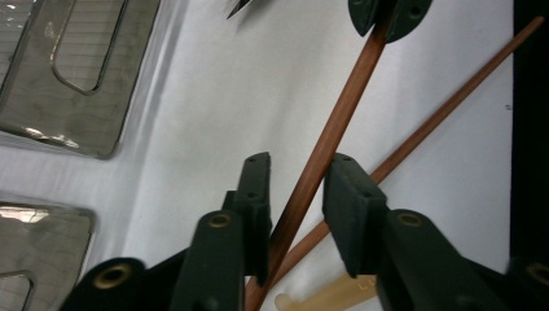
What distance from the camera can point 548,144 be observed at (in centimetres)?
14.4

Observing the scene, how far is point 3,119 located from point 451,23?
0.246 m

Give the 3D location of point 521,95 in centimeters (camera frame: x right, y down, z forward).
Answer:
(13.5, -3.3, 15.3)

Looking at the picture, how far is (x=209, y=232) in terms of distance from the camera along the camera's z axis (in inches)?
2.52

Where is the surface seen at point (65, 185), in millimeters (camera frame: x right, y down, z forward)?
(-150, 22, 200)

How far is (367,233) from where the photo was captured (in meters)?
0.071

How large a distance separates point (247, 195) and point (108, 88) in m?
0.159

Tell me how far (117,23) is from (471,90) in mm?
223

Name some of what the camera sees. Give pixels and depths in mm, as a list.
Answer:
- sheet (429,86): 164 mm

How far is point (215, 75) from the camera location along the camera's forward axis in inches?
7.76

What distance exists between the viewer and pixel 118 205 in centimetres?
18.7

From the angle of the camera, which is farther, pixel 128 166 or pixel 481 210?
pixel 128 166

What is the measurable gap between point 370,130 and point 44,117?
0.178m

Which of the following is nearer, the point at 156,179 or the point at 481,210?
the point at 481,210

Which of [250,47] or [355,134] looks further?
[250,47]

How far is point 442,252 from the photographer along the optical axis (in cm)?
5.7

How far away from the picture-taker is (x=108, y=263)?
0.195ft

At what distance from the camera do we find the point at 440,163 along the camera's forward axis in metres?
0.152
